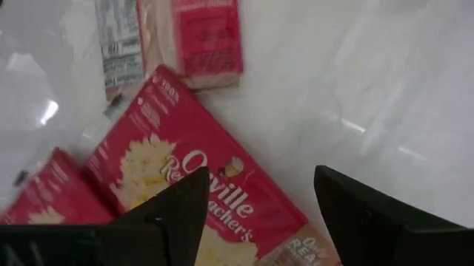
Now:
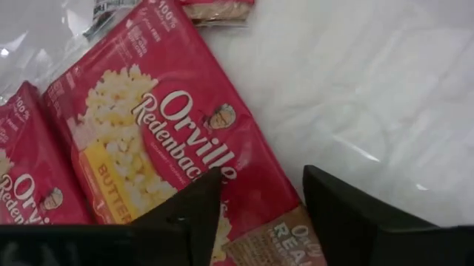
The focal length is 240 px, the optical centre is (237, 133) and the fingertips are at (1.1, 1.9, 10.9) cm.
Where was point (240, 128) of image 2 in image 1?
[249, 173]
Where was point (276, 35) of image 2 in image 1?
[264, 96]
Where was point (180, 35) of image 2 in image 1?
[184, 106]
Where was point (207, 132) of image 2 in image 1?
[224, 180]
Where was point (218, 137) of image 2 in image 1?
[233, 182]
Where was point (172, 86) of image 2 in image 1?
[188, 148]
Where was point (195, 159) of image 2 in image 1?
[218, 202]
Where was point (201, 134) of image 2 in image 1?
[219, 182]
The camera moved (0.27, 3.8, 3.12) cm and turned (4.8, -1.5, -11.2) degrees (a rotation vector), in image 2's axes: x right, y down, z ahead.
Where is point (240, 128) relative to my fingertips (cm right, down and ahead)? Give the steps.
Same point in image 1: (249, 173)
Lens distortion: small
With the camera's turn undone = (249, 173) rotated by (-4.8, 1.5, 11.2) degrees = (245, 196)
Parallax in y = 196 - 128 = 68 px
Pixels from centre = 196 - 133 = 63 px
Depth = (focal length * move down - pixels from centre * move ahead) / parallax = (240 * 3.8 - 63 * 3.12) / 68 = (912 - 196.56) / 68 = 715.44 / 68 = 10.5 cm
Right of the camera = (x - centre x) * depth / focal length = (240 - 237) * 10.5 / 240 = 0.1 cm
Down from the camera = (y - centre y) * depth / focal length = (128 - 133) * 10.5 / 240 = -0.2 cm
From the fingertips = (right, down, depth) - fingertips = (0.1, -0.2, 10.5) - (1.1, 1.9, 10.9) = (-1.0, -2.1, -0.4) cm
Between the fingers? no
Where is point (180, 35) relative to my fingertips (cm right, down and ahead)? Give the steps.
Same point in image 1: (184, 106)
Lens distortion: small
With the camera's turn undone = (184, 106) rotated by (-4.8, 1.5, 11.2) degrees = (195, 117)
Parallax in y = 117 - 35 = 82 px
Pixels from centre = 117 - 133 = -16 px
Depth = (focal length * move down - pixels from centre * move ahead) / parallax = (240 * 3.8 - (-16) * 3.12) / 82 = (912 - (-49.92)) / 82 = 961.92 / 82 = 11.7 cm
Right of the camera = (x - centre x) * depth / focal length = (180 - 237) * 11.7 / 240 = -2.8 cm
Down from the camera = (y - centre y) * depth / focal length = (35 - 133) * 11.7 / 240 = -4.8 cm
From the fingertips = (right, down, depth) - fingertips = (-2.8, -4.8, 11.7) - (1.1, 1.9, 10.9) = (-3.9, -6.7, 0.8) cm
Between the fingers? no
